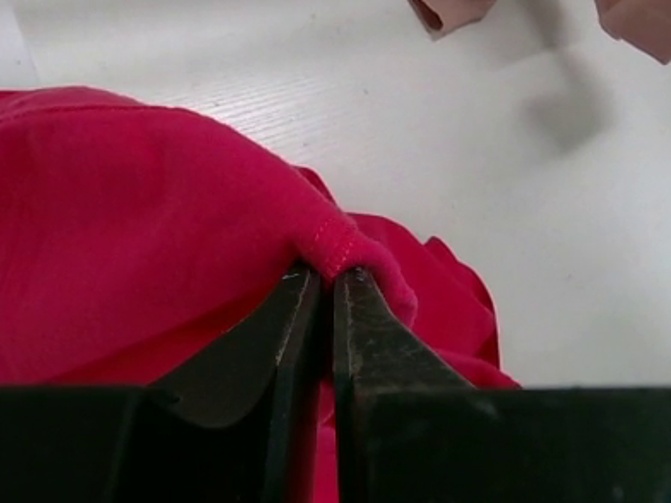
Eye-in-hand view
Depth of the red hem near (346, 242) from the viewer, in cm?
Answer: around 13.4cm
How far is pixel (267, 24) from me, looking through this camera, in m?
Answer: around 0.404m
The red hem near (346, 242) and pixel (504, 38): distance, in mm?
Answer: around 409mm
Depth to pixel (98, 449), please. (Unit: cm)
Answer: around 3.5cm
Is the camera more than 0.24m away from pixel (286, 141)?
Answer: yep
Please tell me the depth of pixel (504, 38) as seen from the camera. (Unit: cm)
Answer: around 49.0cm
